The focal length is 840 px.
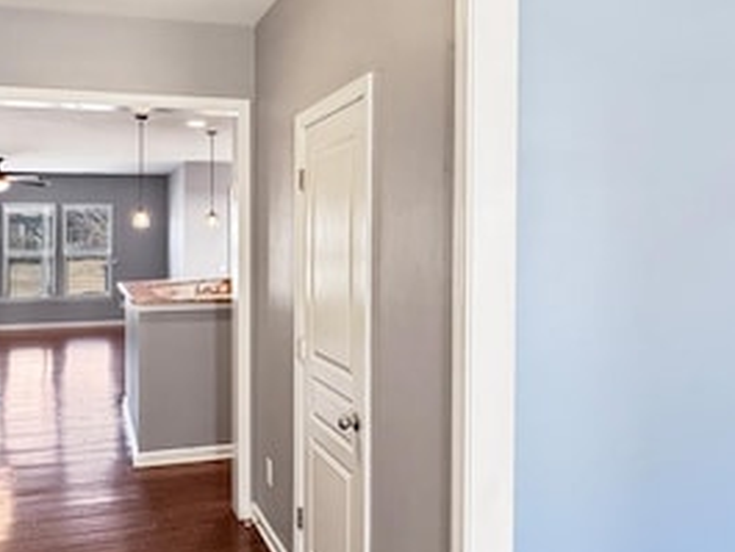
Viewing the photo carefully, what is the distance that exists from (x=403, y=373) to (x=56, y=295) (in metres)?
12.7

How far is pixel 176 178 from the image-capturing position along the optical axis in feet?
45.9

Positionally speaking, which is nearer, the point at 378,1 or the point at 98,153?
the point at 378,1

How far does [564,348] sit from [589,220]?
0.37 meters

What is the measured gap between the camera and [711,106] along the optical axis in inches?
96.9

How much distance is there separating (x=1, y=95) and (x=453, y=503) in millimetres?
3323

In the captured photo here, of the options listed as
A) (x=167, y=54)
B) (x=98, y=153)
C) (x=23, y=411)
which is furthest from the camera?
(x=98, y=153)

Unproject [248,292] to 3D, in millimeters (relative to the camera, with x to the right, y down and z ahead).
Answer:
(-607, 96, 4545)

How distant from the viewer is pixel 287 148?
3.79 m

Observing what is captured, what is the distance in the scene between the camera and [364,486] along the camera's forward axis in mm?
2673

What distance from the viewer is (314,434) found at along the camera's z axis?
130 inches

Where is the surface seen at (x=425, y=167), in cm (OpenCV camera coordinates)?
(16, -28, 219)

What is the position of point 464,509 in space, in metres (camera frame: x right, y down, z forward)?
(0.23, 0.54, 1.92)

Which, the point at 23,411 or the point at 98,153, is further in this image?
the point at 98,153

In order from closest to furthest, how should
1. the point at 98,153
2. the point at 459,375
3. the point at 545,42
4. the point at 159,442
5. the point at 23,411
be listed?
the point at 459,375
the point at 545,42
the point at 159,442
the point at 23,411
the point at 98,153

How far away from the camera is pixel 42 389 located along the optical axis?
873 centimetres

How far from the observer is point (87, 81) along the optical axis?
4.38m

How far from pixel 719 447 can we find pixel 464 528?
40.3 inches

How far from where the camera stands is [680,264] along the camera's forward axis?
2.43m

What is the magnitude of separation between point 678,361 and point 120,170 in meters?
12.4

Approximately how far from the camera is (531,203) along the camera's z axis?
229cm

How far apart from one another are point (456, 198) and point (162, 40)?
2974mm
